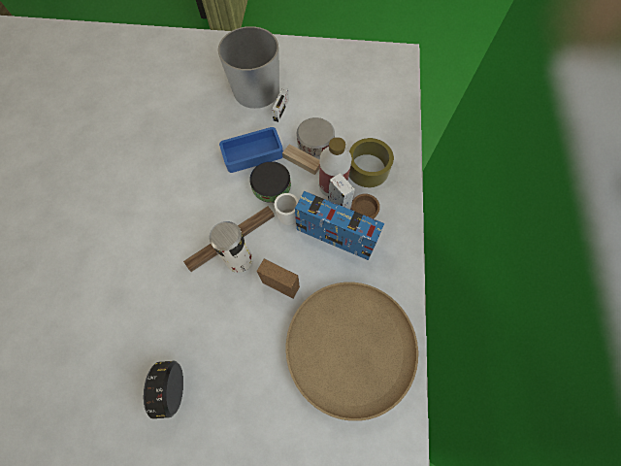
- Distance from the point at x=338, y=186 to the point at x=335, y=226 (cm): 7.5
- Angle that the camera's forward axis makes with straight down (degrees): 23
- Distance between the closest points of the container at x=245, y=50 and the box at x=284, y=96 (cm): 1.4
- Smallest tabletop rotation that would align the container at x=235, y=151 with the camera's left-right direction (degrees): 19
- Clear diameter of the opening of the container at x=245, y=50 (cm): 12.3
